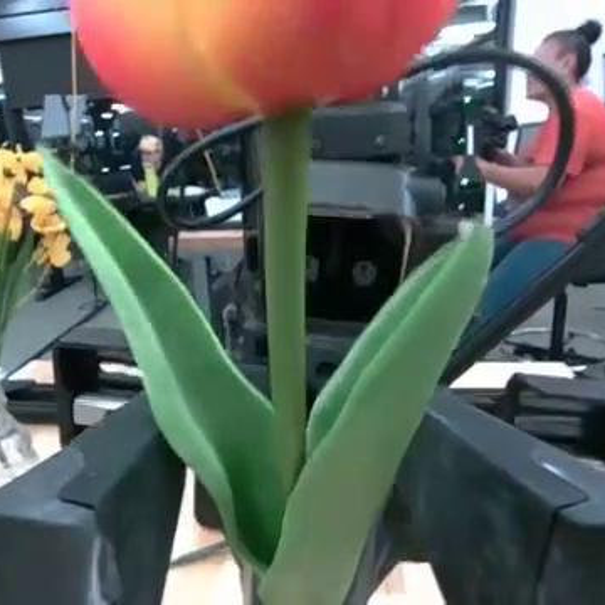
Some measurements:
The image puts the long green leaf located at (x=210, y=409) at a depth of 3 inches.
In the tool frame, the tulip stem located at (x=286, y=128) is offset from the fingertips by 0 inches to the left, 2 inches up and 1 inch back.
